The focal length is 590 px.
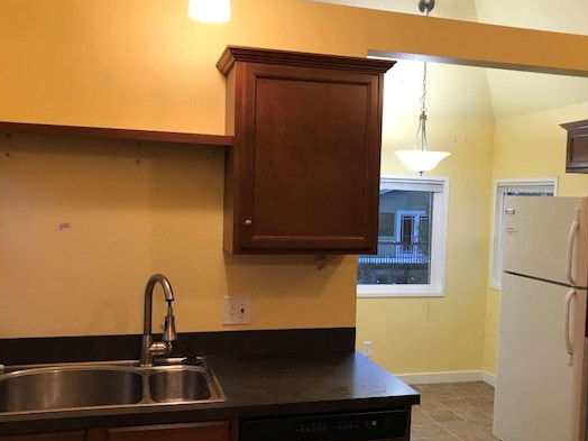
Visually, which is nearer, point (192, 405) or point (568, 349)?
point (192, 405)

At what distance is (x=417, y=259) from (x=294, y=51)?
3.29m

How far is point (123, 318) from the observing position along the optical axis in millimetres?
2468

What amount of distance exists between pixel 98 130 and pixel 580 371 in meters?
2.82

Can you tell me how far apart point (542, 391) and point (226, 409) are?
2.37m

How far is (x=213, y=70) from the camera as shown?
251 centimetres

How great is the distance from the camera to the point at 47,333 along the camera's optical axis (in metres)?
2.38

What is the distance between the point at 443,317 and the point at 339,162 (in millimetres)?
3376

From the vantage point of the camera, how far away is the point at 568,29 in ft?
12.0

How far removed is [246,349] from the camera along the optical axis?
8.51 ft

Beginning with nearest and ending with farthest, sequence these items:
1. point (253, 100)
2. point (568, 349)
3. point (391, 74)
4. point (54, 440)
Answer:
point (54, 440)
point (253, 100)
point (568, 349)
point (391, 74)

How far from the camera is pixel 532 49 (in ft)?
9.15

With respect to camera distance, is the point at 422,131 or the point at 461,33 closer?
the point at 461,33

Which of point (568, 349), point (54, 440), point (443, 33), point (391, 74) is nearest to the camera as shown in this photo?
point (54, 440)

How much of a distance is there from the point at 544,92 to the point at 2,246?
3.88m

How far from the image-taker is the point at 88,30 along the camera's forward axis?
237cm

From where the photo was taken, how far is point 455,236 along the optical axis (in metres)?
5.32

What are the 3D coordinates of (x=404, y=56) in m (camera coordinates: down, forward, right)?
(-0.75, 2.73, 0.51)

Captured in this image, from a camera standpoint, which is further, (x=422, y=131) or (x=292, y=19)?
(x=422, y=131)

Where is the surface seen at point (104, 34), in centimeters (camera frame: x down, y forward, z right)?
(-75, 239, -76)

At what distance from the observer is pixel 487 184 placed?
17.6 feet

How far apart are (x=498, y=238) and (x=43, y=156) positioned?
13.7ft

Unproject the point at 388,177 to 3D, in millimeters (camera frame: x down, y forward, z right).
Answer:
(-372, 5166, 830)
